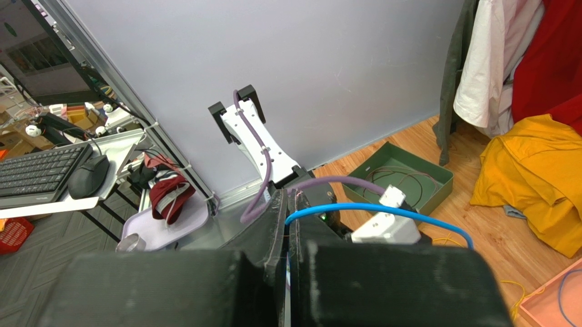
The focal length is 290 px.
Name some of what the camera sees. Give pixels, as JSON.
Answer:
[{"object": "blue cable", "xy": [384, 208]}]

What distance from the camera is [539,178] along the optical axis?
0.543 meters

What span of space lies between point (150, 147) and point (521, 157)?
0.855m

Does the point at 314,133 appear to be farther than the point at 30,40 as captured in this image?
Yes

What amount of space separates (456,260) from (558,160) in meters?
0.696

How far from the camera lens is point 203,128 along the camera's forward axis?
0.813m

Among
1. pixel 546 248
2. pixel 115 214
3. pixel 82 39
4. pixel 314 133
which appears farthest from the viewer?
pixel 115 214

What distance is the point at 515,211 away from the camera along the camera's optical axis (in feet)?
2.013

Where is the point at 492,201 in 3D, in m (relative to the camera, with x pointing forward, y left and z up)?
(0.640, -0.452, -0.086)

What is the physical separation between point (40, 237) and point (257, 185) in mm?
2775

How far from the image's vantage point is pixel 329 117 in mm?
889

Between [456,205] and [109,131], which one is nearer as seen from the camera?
[456,205]

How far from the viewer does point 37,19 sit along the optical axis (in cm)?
45.8

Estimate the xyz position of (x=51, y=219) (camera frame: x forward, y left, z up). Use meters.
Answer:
(2.777, 2.256, -0.548)

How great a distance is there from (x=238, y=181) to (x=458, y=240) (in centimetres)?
62.8

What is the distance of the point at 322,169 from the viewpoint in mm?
915

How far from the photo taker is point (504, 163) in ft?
2.033

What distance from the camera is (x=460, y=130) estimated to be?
83.1 centimetres
